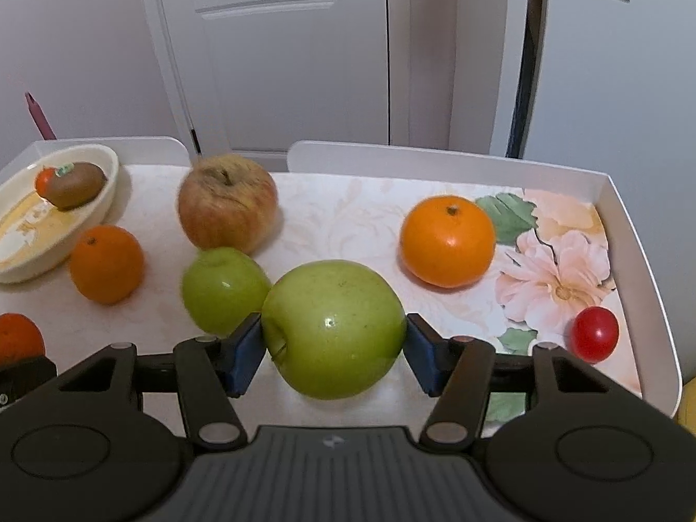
Q: Pick the orange near (449, 236) as your reference: is the green apple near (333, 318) to the left or to the right in the frame?
A: left
Q: Moving the plate near (18, 236) horizontally to reach the green apple: right or left?
A: right
Q: The orange near (449, 236) stays where it is. Does the green apple need to move up or down in the image to get there?
A: up
Q: width of the green apple more than 30 millimeters?
A: yes
Q: If the plate near (18, 236) were slid to the green apple, which way would it move in the image, down or up?
A: down
Q: Is the green apple a place that the orange near (449, 236) reaches by moving closer to the camera or farther from the camera?
A: closer
Q: Does the green apple have to move farther from or closer to the camera to get to the plate near (18, 236)?
A: farther
